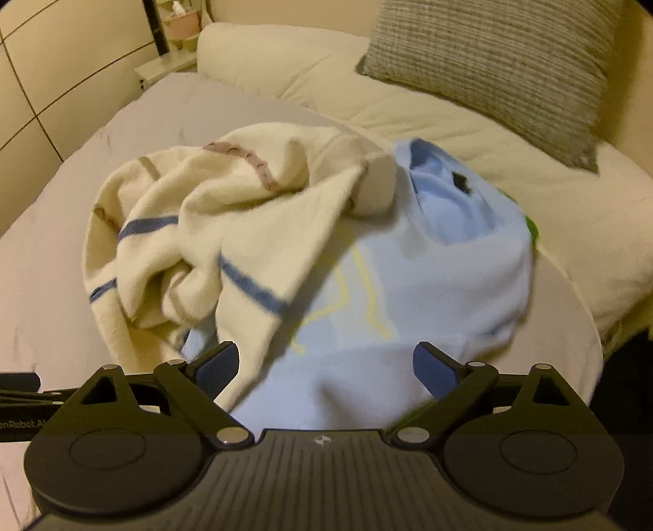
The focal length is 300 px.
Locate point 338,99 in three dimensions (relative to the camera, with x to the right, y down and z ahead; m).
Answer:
(0.030, -0.336, 0.514)

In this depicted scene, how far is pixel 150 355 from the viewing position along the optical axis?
333 mm

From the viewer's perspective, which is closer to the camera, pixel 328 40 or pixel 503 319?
pixel 503 319

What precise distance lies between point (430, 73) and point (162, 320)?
52.2 cm

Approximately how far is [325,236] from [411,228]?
0.356 ft

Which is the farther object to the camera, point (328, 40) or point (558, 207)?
point (328, 40)

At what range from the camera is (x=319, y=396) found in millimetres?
210

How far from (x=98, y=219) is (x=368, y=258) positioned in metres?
0.381

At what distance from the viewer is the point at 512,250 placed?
24.7 cm

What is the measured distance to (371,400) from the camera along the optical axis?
0.677 ft

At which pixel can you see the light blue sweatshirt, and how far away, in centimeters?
(429, 294), 23.4 centimeters

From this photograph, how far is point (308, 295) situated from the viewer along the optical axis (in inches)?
9.50

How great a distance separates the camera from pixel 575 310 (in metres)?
0.292

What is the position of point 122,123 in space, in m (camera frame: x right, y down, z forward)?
(-0.674, -0.504, 0.749)

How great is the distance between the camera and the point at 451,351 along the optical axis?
21.9 cm

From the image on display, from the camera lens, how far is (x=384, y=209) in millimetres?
297

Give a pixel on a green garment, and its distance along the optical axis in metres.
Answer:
(531, 226), 0.272 metres

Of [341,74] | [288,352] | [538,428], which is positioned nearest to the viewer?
[538,428]

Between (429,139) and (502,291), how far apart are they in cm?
28.0
